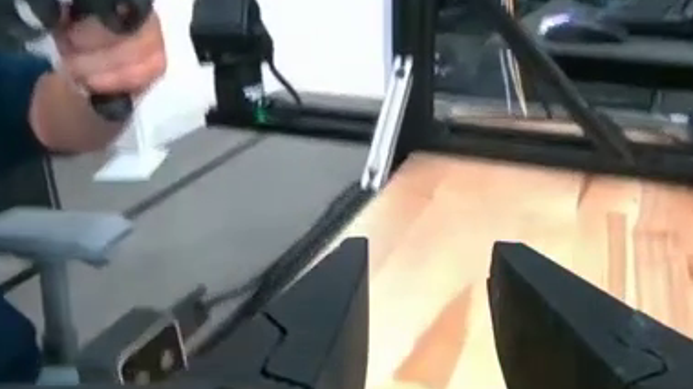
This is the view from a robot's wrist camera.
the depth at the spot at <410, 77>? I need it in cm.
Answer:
63.0 centimeters
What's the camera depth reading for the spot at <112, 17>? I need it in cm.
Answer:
36.0 centimeters
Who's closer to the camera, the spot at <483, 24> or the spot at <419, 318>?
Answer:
The spot at <419, 318>
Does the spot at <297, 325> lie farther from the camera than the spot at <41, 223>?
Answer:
No
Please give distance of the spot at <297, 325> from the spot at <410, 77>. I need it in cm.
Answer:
58.0 centimeters
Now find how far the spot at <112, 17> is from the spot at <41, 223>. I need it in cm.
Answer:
59.7 centimeters
